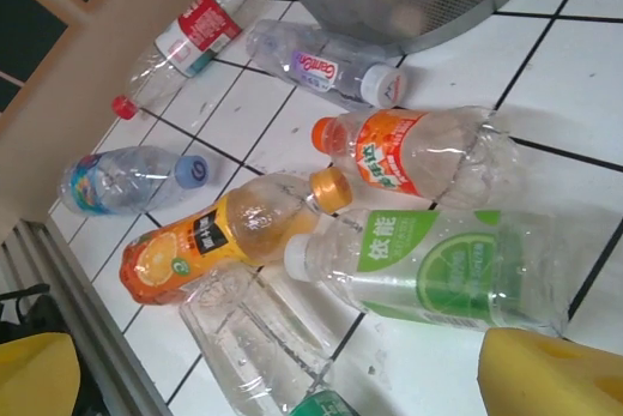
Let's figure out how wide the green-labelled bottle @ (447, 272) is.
About 6.0 cm.
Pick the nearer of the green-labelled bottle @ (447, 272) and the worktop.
The green-labelled bottle.
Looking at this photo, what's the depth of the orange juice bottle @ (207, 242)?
About 35.2 cm.
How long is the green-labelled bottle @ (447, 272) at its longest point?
About 15.8 cm.
